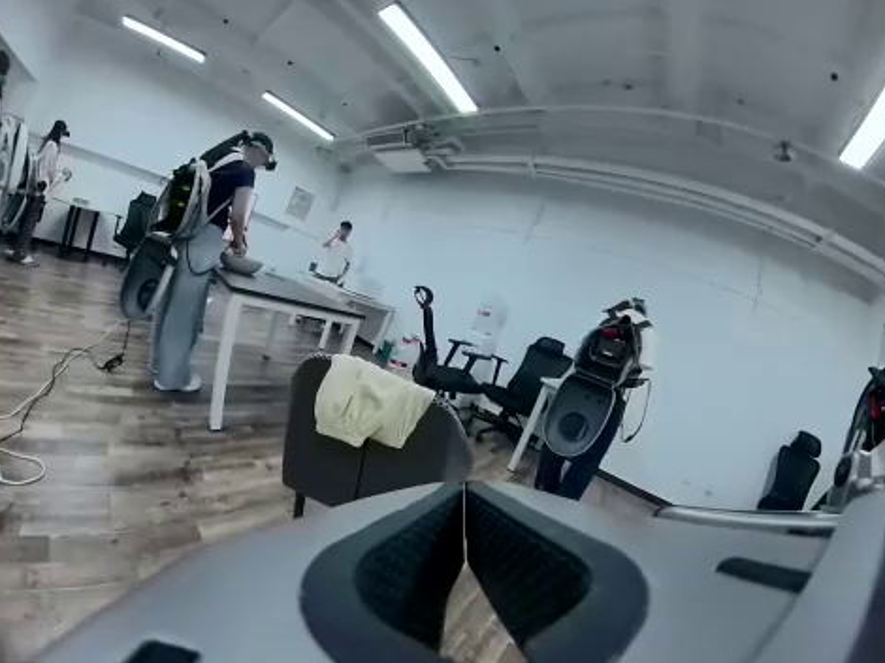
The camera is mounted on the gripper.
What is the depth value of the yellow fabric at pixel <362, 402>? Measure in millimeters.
433 mm
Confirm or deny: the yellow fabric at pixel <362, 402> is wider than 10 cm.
yes
